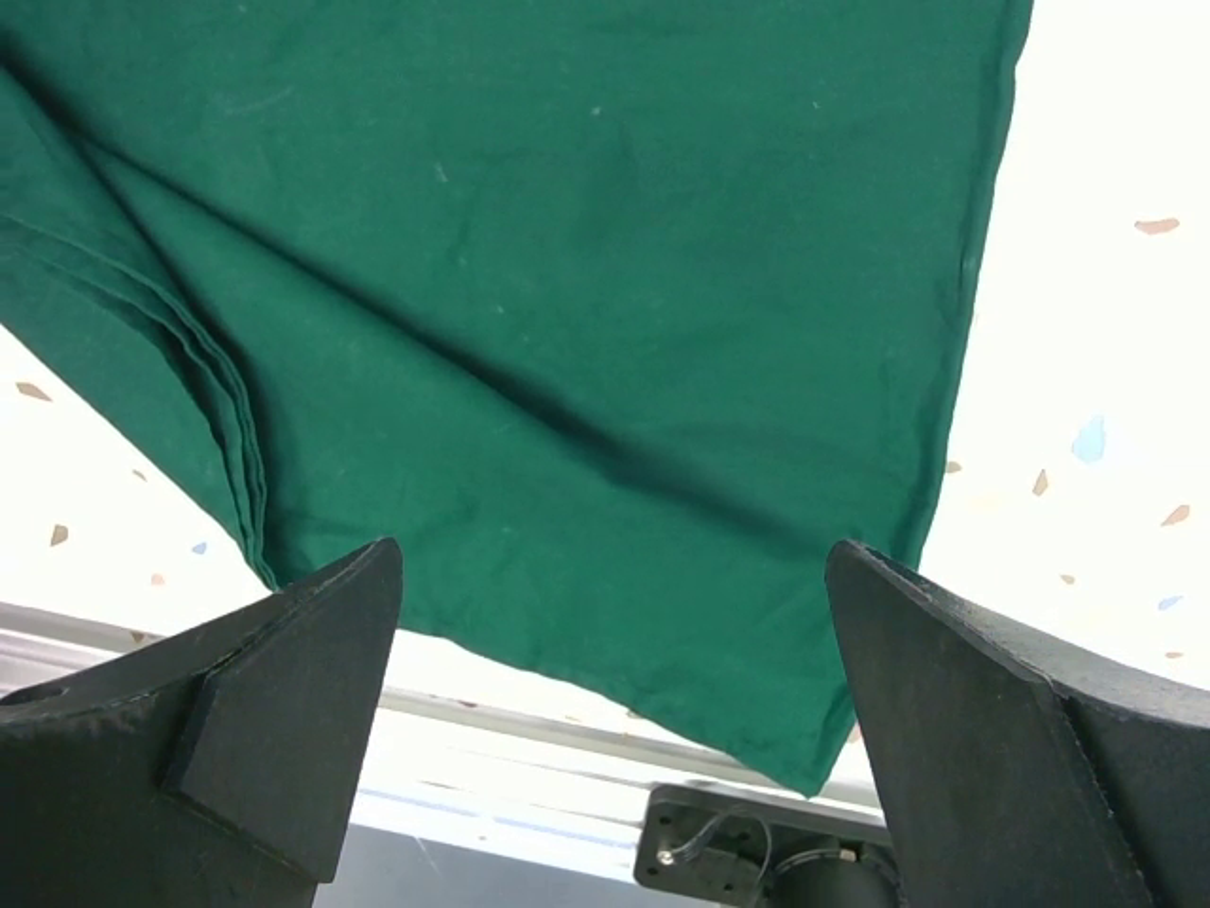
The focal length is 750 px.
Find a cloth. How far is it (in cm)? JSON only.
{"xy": [573, 297], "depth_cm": 27.3}
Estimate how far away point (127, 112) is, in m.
0.26
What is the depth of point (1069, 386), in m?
0.27
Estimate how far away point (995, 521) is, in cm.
29.4
